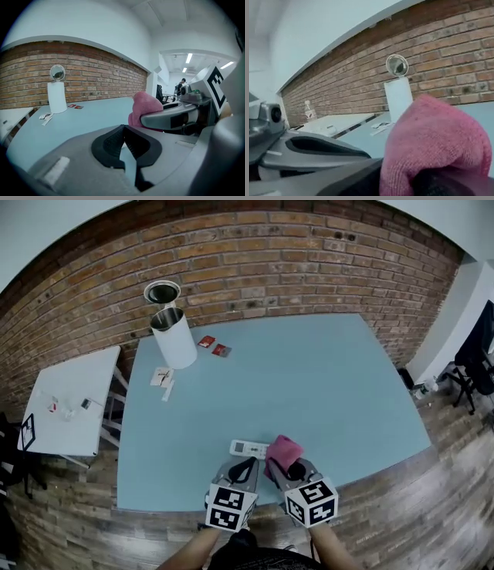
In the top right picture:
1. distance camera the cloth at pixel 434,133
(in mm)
74 millimetres
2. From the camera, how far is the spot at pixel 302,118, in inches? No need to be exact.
92 inches
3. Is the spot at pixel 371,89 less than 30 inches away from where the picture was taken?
no
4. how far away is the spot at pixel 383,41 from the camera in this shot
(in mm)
869 millimetres
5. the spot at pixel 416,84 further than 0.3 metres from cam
yes
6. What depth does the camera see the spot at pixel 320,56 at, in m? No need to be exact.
1.34 metres
